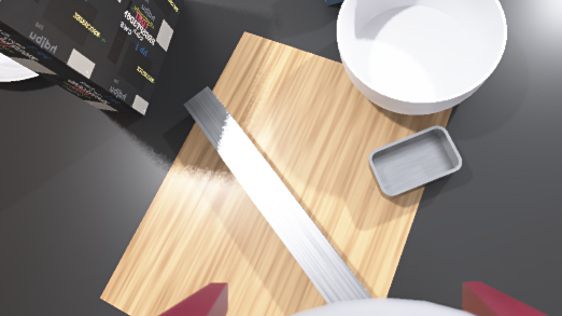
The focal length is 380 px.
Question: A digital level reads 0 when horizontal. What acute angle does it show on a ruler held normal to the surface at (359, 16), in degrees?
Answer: 17

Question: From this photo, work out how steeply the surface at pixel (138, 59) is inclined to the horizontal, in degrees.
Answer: 90

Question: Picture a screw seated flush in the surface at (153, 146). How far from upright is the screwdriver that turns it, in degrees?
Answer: 0

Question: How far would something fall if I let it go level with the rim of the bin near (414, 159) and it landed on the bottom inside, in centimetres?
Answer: 2.0

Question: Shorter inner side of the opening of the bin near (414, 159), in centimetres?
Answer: 3.7

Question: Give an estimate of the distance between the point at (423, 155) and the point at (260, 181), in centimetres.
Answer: 14.6

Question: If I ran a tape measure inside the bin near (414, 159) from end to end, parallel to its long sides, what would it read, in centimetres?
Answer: 6.6

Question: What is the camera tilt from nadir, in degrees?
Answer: 19

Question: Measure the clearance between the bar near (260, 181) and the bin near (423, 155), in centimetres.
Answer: 6.0

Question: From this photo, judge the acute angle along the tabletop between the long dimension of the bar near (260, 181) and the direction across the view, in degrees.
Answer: 53

